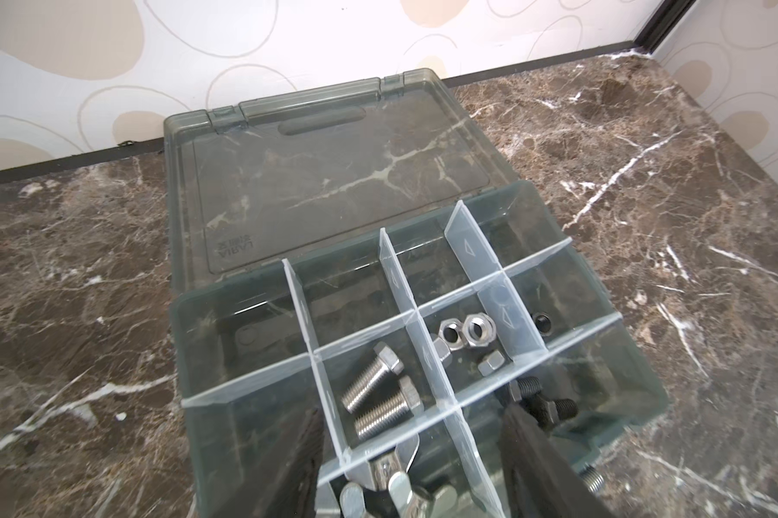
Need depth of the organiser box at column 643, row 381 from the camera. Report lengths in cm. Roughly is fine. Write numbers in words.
Twenty-two centimetres
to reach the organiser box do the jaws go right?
Yes
